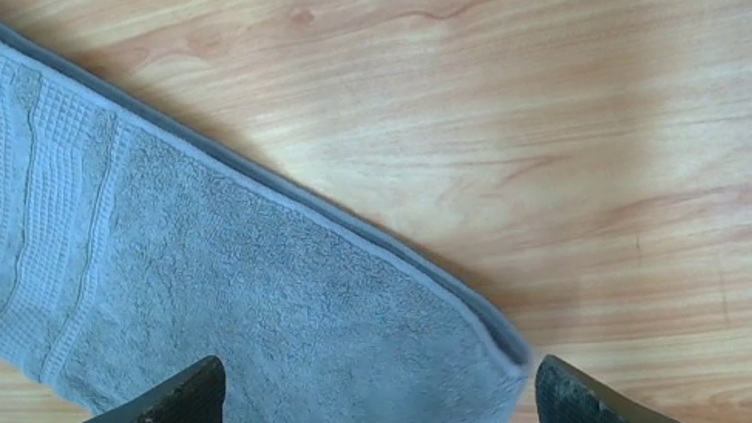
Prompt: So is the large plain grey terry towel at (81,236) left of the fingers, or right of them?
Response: left

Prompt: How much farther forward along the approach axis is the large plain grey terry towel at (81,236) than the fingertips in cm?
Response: 14.0

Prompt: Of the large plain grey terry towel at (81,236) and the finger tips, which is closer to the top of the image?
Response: the large plain grey terry towel at (81,236)

